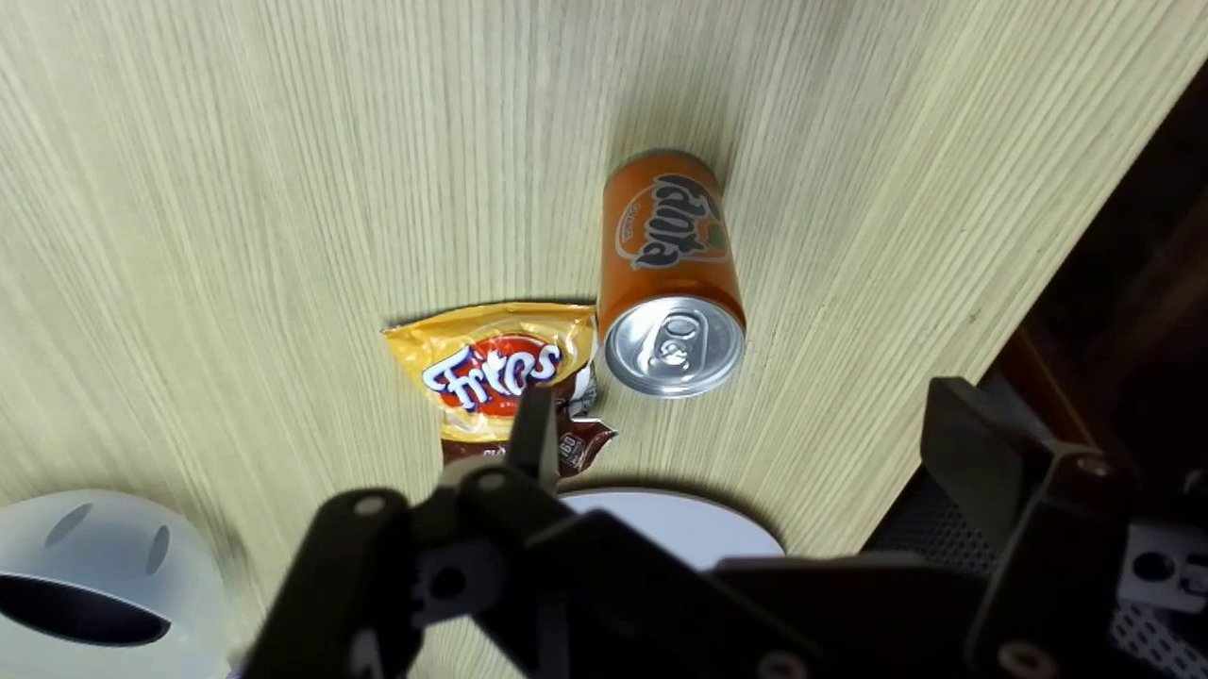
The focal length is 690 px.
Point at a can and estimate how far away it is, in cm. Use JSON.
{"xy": [668, 307], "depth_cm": 25.3}
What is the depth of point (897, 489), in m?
0.491
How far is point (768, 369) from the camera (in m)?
0.412
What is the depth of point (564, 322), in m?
0.377
